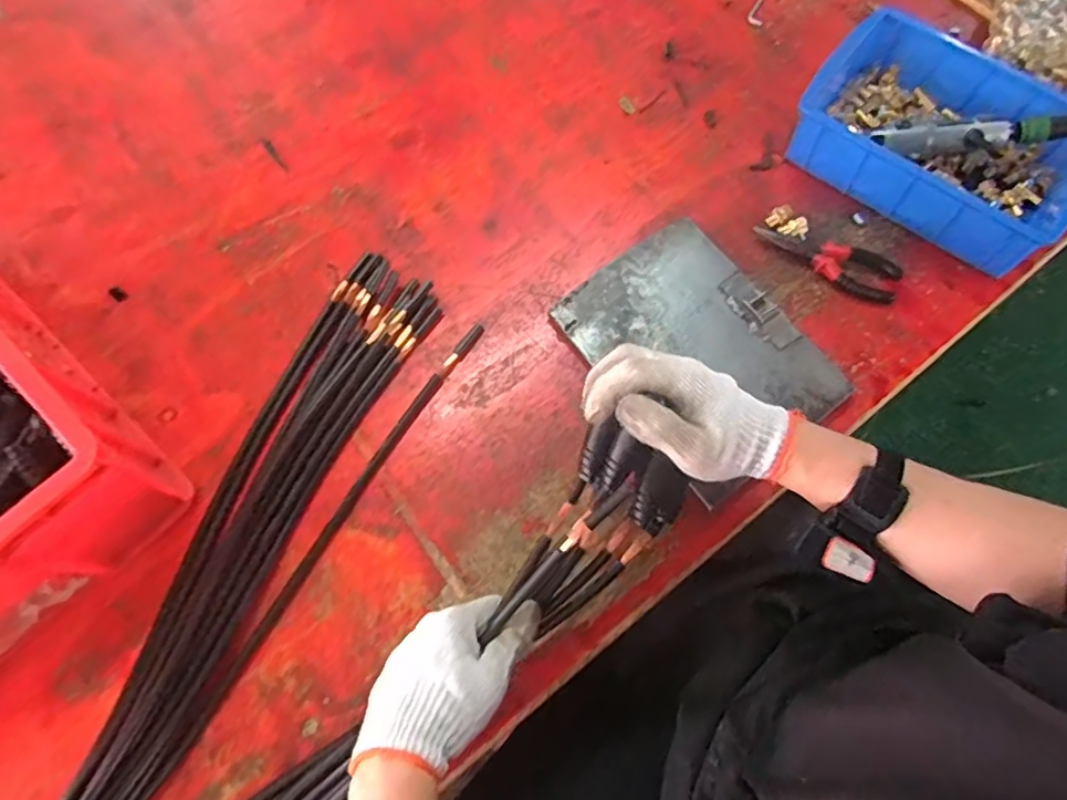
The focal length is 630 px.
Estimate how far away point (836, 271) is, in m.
0.674
